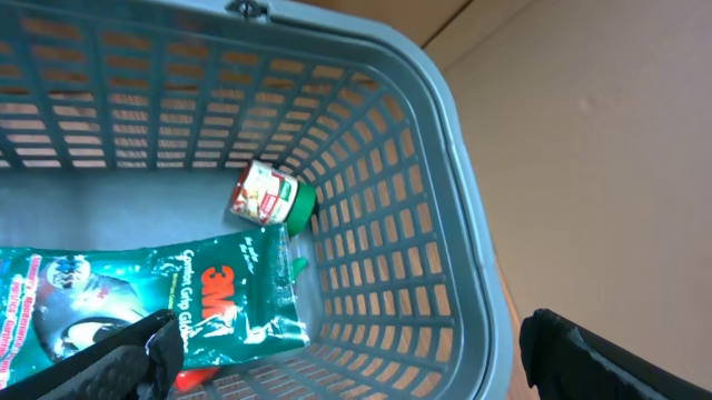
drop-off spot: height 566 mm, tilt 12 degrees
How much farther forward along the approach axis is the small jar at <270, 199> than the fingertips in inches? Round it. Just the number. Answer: 11
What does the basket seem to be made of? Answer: Plastic
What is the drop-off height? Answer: The drop-off height is 566 mm.
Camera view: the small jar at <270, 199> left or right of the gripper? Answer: left
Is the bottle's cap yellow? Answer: No, it's green.
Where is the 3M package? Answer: It is lying inside a laundry-style basket.
